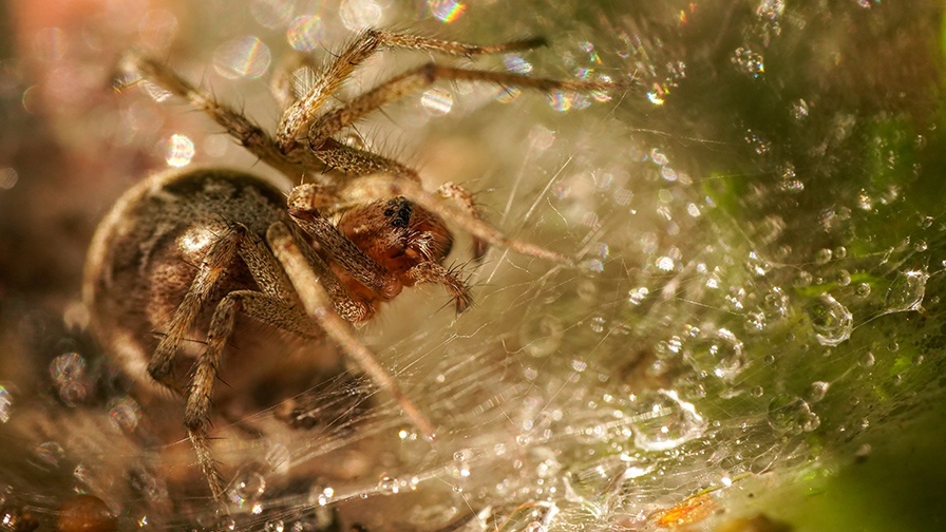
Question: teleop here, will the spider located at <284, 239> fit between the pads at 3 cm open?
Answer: Yep

